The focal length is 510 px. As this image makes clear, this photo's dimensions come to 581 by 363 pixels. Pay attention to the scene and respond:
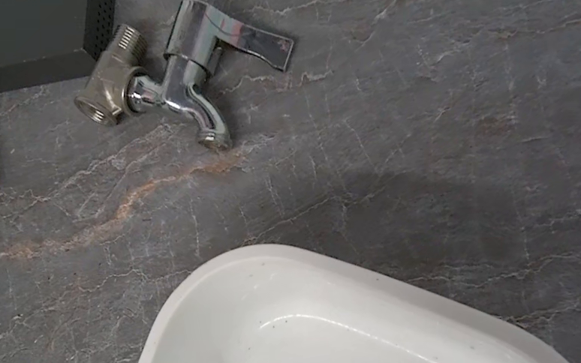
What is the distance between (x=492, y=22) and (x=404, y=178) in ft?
0.267

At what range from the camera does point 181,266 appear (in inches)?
10.54

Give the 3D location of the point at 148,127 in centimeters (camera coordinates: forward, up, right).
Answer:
(30.3, 2.9, -8.6)

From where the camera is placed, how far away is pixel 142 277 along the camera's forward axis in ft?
0.892

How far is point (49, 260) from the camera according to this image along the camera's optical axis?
293 mm

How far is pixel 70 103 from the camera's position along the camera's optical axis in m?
0.325

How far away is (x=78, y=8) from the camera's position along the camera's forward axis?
1.031 feet

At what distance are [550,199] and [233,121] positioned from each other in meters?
0.160

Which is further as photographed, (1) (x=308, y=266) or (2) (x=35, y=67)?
(2) (x=35, y=67)

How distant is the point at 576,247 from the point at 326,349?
0.369 feet

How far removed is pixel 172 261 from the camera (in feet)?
0.886

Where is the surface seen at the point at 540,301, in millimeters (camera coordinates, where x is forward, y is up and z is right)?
(218, -48, 104)

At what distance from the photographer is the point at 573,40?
253 millimetres

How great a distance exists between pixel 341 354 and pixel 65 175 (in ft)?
0.655

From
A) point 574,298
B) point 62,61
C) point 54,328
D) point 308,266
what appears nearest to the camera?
point 308,266

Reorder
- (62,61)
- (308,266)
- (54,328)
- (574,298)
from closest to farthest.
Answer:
1. (308,266)
2. (574,298)
3. (54,328)
4. (62,61)

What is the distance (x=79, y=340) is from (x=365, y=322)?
0.163 m

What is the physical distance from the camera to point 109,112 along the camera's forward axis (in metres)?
0.291

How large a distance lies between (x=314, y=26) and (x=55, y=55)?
155 millimetres

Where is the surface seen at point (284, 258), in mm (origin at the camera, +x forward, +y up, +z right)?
(184, -27, -3)

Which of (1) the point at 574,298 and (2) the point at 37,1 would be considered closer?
(1) the point at 574,298

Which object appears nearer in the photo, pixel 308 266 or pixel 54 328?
pixel 308 266

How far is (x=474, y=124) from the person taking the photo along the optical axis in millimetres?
252
